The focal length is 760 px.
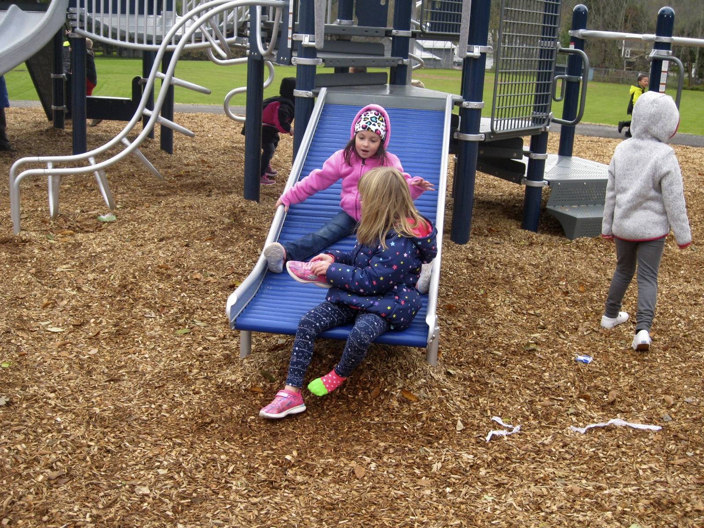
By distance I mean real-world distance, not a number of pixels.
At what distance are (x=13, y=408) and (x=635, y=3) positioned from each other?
3913 cm

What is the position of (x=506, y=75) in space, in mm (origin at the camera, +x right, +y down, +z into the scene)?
(1286, -1572, 6359)

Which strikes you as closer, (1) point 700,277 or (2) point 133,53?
(1) point 700,277

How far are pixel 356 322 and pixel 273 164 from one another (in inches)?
244

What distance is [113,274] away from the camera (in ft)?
17.2

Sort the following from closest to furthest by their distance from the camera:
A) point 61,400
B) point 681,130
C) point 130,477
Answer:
point 130,477 → point 61,400 → point 681,130

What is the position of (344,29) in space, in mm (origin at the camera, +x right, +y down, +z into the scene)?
(-60, -1945, 6332)

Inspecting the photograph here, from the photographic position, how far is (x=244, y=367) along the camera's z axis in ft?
13.4

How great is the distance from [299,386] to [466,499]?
100 cm

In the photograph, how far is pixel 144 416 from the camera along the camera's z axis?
12.0 feet

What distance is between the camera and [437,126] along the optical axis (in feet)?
19.1

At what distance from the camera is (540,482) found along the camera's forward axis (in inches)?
129

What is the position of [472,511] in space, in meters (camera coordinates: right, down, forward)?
(0.48, 0.99, 3.07)

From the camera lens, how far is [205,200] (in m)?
7.02

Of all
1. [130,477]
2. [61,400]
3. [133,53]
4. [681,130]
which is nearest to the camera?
[130,477]

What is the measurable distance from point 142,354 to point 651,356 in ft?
9.76

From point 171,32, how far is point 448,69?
122 feet

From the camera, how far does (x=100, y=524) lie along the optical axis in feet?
9.53

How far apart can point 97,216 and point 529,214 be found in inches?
151

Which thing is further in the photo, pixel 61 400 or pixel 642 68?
pixel 642 68

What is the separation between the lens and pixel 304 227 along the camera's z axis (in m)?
5.00

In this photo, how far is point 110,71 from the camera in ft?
73.9

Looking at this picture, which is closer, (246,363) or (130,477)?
(130,477)
